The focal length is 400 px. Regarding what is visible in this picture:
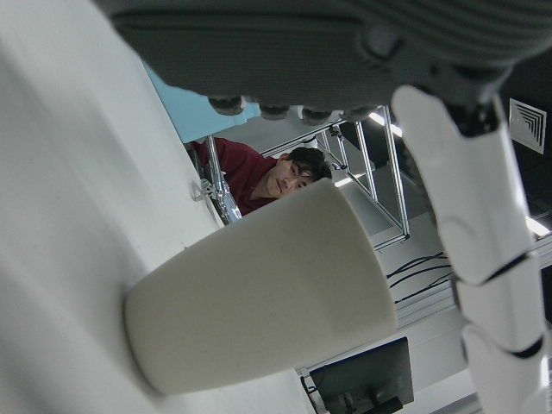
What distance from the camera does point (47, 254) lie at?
136mm

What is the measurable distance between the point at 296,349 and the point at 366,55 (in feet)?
0.376

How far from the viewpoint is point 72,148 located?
19.2cm

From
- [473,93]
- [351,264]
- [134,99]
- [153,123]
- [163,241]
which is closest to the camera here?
[473,93]

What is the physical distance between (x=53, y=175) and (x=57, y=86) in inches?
2.68

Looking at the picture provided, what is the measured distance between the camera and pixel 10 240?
0.120 metres

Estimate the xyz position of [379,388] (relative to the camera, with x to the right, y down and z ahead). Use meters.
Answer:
(0.347, 0.626, 1.361)

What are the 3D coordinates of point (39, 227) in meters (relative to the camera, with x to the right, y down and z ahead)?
(-0.082, 0.008, 0.137)

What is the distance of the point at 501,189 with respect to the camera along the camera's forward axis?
3.08 inches

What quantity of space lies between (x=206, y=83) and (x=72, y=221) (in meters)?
0.101

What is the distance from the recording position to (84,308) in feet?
0.474

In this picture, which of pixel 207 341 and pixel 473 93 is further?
pixel 207 341

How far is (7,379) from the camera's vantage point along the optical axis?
9.7 centimetres

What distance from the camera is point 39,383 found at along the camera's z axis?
0.107 m

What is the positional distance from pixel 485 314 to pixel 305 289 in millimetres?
68

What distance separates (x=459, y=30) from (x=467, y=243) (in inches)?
1.74

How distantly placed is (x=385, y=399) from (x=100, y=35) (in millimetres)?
1444

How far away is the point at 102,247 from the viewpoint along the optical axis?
180 millimetres

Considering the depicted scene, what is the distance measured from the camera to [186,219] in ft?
1.299

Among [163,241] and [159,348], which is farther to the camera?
[163,241]

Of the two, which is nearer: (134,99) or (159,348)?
(159,348)

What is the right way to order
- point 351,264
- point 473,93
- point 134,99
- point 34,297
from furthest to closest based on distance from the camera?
1. point 134,99
2. point 351,264
3. point 34,297
4. point 473,93

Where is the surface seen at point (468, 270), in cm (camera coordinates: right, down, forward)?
(4.2, 1.4, 8.8)
